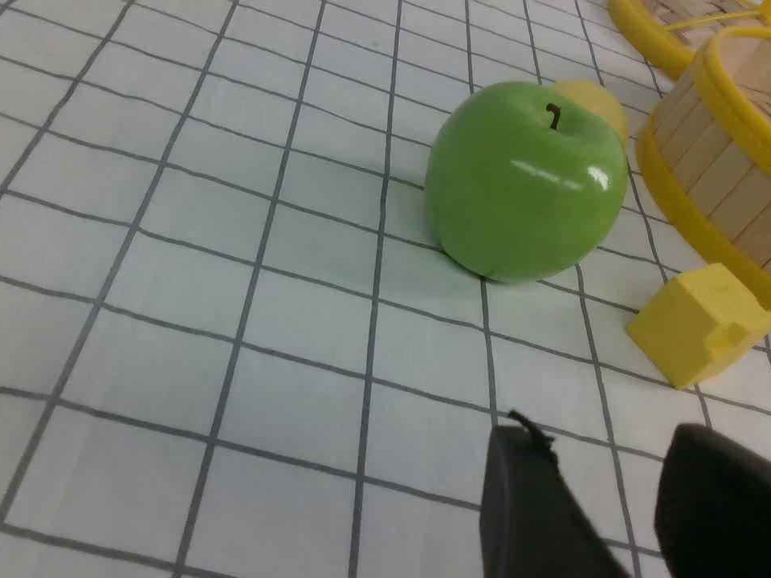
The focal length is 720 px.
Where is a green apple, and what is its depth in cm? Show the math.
Position in the image: (526, 179)
Edge pixels: (472, 270), (571, 101)
Span in the image = √((571 − 472)² + (270 − 101)²) = 196 px
True span ≈ 7.7 cm
Depth = focal length × true span ÷ span in the image = 720 × 7.7 ÷ 196 = 28.3 cm
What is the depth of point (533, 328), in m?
0.299
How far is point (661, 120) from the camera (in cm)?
41.8
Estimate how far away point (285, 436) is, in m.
0.228
